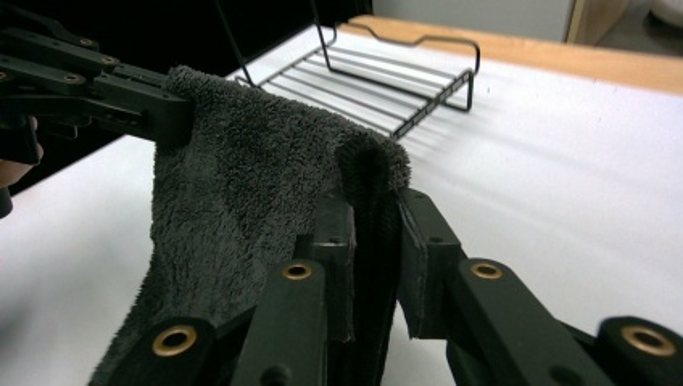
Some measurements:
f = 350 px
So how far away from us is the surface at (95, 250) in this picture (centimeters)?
30.3
